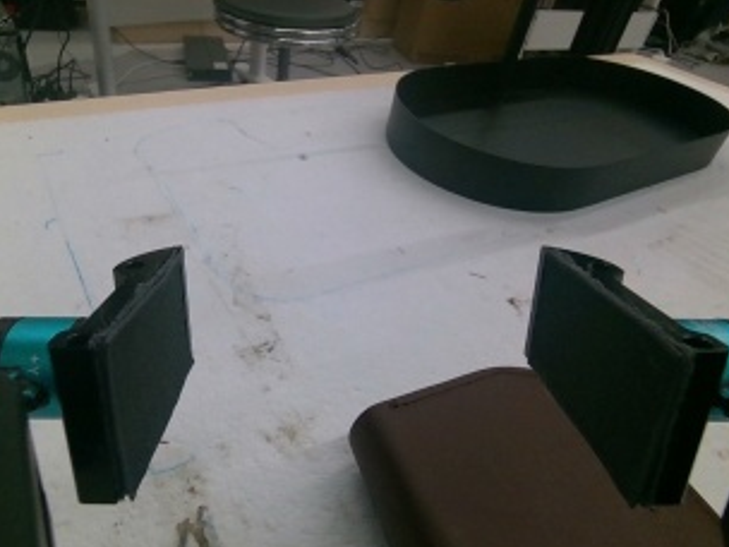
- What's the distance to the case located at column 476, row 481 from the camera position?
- Approximately 5.5in.
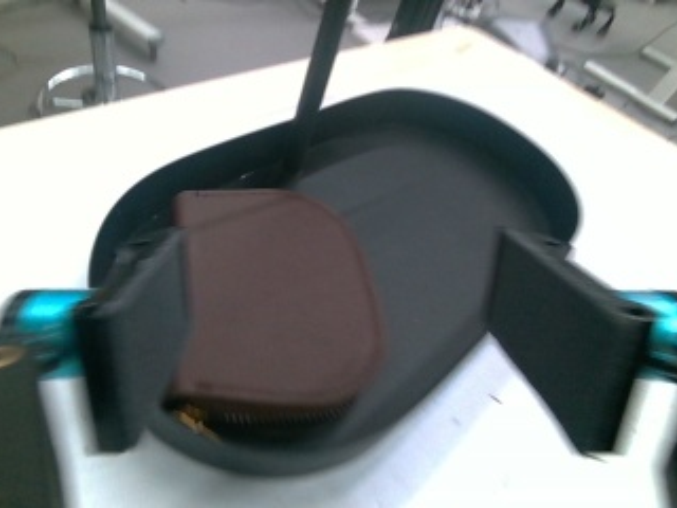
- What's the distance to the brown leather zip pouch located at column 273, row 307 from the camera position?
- Approximately 6.9in.
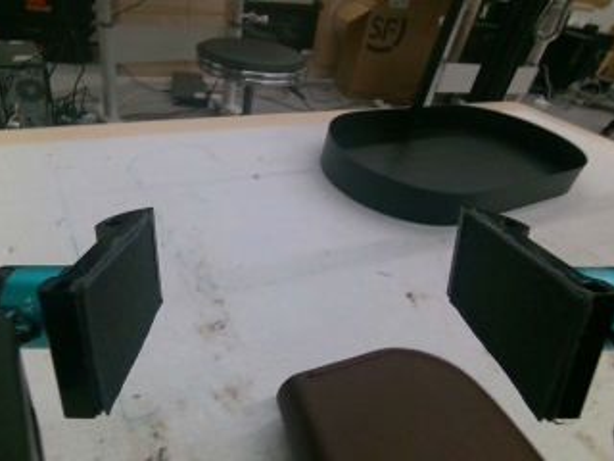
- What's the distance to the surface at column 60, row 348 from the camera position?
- Approximately 2.6in.
